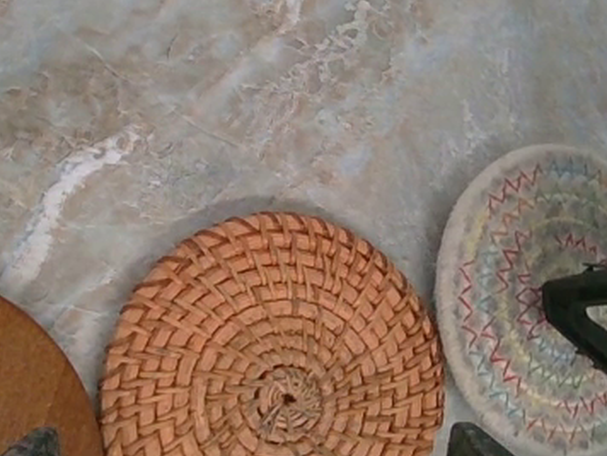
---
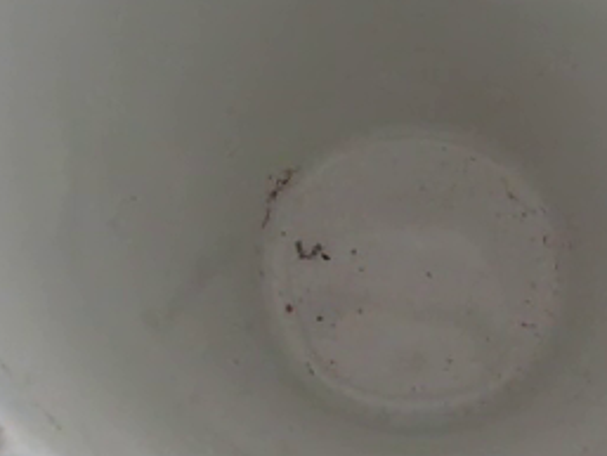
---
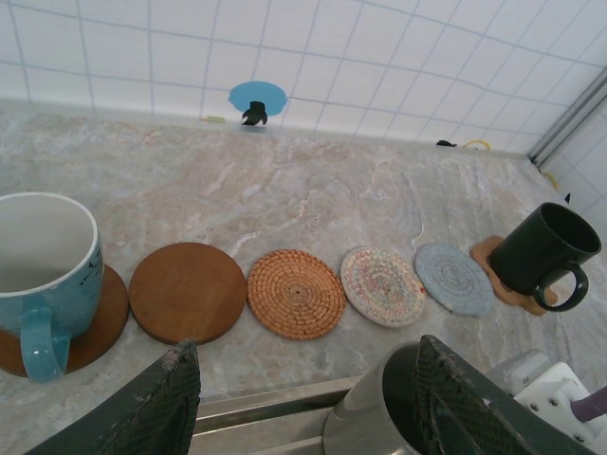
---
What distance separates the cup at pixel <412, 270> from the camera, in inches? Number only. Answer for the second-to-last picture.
6.1

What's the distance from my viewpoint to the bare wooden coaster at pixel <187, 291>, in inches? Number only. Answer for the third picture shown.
13.9

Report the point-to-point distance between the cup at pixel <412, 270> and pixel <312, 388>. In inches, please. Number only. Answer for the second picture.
1.0

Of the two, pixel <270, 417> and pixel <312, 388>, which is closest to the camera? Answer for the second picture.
pixel <270, 417>

